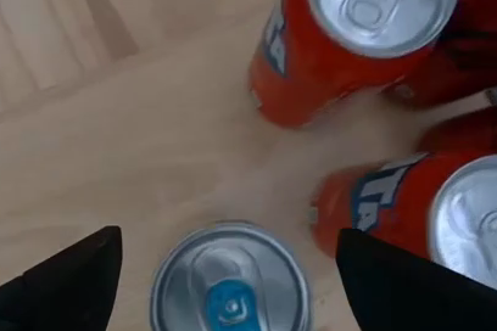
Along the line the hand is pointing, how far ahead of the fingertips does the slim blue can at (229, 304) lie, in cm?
0.5
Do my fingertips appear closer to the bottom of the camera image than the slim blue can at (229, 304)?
no
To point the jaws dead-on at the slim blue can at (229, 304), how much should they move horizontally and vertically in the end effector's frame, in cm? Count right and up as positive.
(-0.1, -2.3)
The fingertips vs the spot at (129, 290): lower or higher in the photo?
higher
